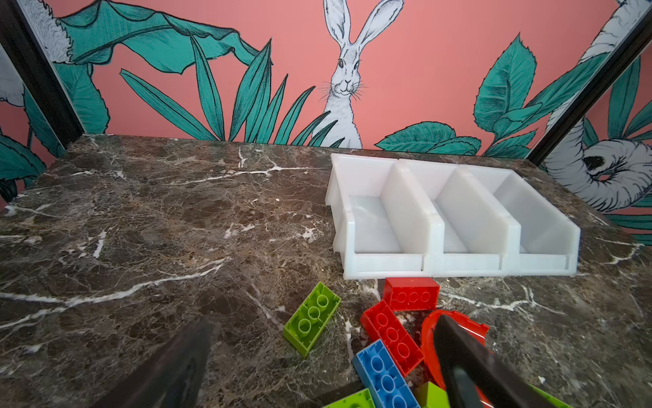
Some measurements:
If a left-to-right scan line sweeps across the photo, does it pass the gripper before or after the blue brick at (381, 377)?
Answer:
before
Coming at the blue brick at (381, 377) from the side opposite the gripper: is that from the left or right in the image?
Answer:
right
